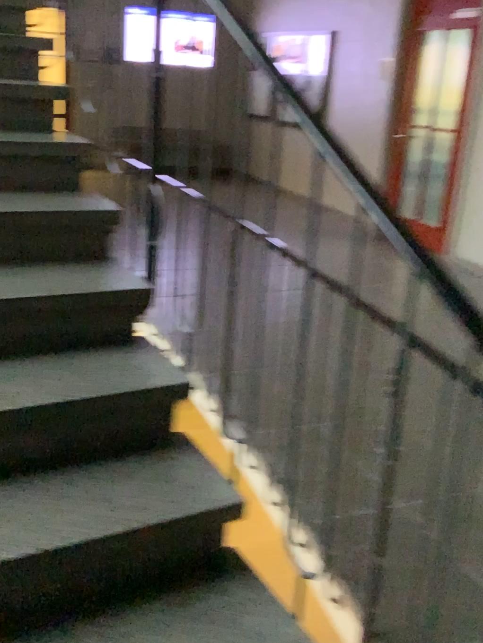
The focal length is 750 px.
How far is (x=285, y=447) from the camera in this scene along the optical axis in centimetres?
316

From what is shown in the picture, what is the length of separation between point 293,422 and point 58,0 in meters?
1.96

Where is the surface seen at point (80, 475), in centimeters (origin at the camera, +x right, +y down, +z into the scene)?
(-36, 35, 173)

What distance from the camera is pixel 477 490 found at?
2.84 metres

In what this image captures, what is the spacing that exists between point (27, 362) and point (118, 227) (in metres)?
0.59

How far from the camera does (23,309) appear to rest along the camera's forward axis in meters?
1.94

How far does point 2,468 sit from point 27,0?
83.2 inches

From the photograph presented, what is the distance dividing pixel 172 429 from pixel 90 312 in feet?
1.24

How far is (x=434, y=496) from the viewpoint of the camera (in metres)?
2.83

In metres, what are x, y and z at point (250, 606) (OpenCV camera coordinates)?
(0.02, 0.58, 1.56)

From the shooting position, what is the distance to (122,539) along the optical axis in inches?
60.5

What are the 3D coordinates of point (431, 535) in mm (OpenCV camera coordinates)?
(657, 742, 2609)

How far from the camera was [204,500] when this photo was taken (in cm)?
163

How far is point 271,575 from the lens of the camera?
1.62m

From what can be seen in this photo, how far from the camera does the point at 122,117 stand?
2.38m

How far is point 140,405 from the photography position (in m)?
1.82
